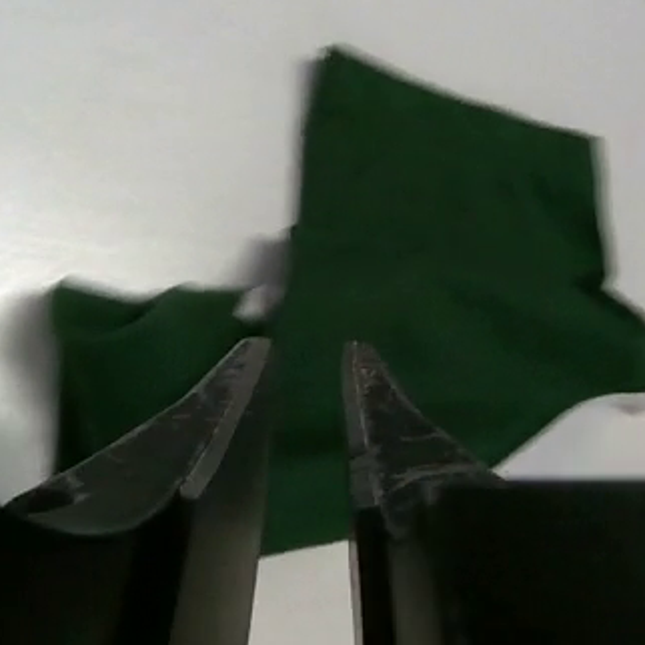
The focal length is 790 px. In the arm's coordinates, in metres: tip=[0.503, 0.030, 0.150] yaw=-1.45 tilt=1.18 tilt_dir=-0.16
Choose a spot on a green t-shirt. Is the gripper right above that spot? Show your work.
Green t-shirt: pixel (449, 225)
Spot straight below the gripper: (114, 388)
Offset right in the image: about 0.154 m
Offset up in the image: about 0.080 m
Image right, in the arm's axes = (cos(yaw), sin(yaw)) = (cos(-1.45), sin(-1.45)) = (0.121, -0.993)
Image up, in the arm's axes = (-sin(yaw), cos(yaw)) = (0.993, 0.121)
Move = offset right * image right + offset up * image up = 0.154 * (0.121, -0.993) + 0.080 * (0.993, 0.121) = (0.098, -0.143) m
Target = tip + move = (0.503, 0.030) + (0.098, -0.143) = (0.601, -0.113) m
Length of the move = sqrt(0.098^2 + (-0.143)^2) = 0.173 m
Lined up (within 0.02 m)? 0.173 >= 0.02, so no
